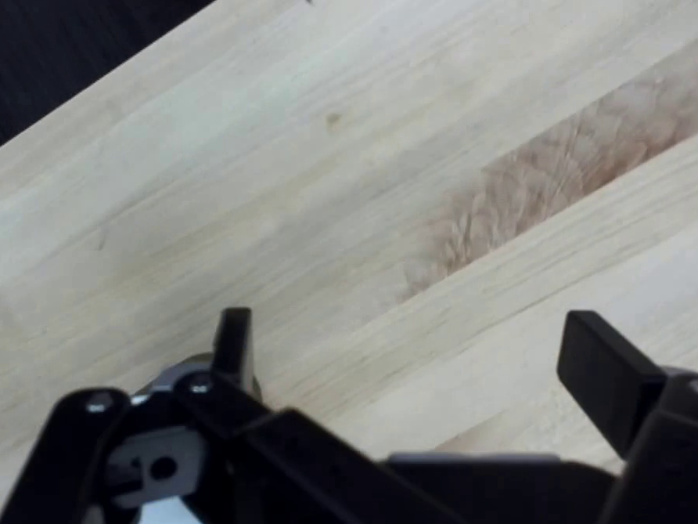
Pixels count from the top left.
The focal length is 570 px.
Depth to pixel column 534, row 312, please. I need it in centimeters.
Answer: 33.3 centimeters
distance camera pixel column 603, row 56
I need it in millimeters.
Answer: 315 millimeters
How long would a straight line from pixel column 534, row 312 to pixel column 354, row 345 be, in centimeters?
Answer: 10.3 centimeters
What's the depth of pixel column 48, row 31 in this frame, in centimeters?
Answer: 111.6 centimeters
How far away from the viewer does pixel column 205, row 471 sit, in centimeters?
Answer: 11.4 centimeters
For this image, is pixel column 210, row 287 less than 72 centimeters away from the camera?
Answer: yes
